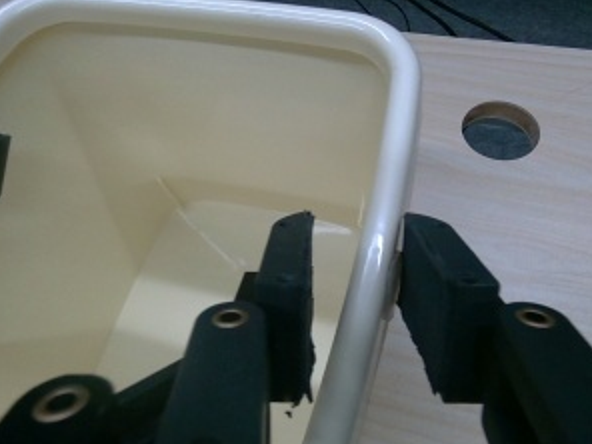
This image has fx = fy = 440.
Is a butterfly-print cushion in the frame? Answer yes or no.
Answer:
no
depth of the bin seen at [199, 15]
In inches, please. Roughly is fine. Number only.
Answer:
6
